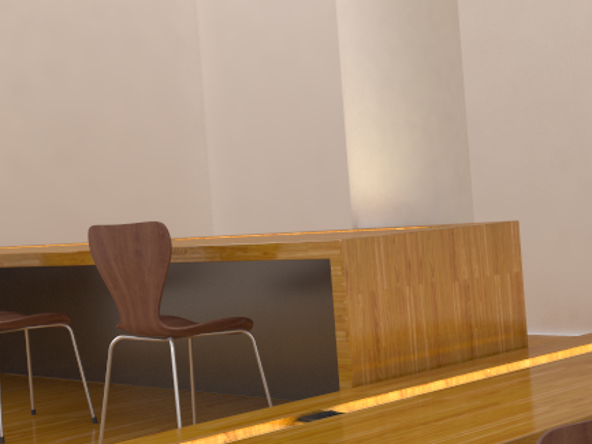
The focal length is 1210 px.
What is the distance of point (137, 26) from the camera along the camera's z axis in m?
7.19

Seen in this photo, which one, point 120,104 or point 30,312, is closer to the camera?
point 30,312

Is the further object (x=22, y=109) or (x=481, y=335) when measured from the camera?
(x=22, y=109)

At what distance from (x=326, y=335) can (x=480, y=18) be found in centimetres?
231

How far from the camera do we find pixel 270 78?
277 inches

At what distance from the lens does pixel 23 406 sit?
15.7ft

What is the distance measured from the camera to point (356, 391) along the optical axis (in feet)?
9.94

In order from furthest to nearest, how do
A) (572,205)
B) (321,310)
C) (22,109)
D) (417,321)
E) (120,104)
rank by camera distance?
(120,104) > (22,109) > (572,205) > (321,310) > (417,321)

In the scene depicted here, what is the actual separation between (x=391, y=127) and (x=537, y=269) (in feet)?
6.43

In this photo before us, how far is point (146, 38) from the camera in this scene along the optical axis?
7.23 meters

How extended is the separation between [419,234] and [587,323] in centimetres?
249

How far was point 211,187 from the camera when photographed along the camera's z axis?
7.50 meters

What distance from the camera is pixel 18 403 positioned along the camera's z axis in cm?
486

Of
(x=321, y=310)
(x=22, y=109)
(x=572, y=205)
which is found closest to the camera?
(x=321, y=310)

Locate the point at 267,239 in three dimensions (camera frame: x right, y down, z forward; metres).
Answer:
(-0.08, 0.05, 3.60)

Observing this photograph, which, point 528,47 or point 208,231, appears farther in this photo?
point 208,231

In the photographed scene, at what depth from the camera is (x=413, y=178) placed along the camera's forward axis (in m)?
4.05

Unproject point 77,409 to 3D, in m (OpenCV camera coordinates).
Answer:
(-0.82, 0.70, 4.60)

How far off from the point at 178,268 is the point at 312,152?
2.16 m

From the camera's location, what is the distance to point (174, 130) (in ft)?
24.1

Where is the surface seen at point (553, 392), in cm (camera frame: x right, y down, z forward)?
(59, 39, 278)

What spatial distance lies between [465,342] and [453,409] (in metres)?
0.78

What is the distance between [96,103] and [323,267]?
10.3 ft
